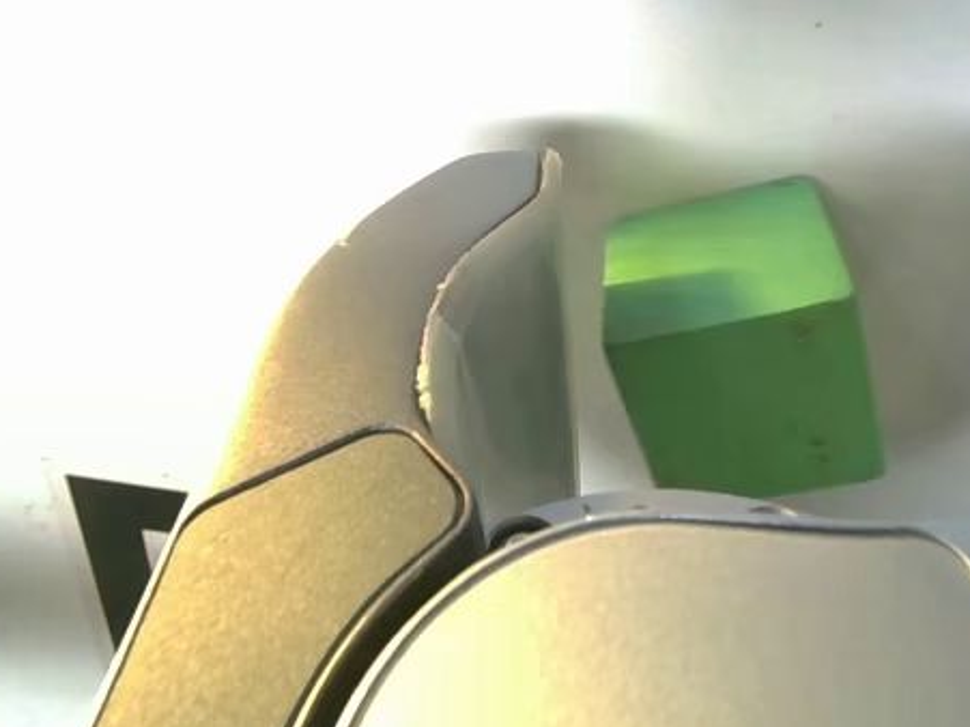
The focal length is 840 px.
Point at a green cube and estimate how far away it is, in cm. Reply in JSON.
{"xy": [736, 355], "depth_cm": 12.0}
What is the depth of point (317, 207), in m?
0.17
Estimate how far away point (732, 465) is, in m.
0.13
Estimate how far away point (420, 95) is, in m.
0.15
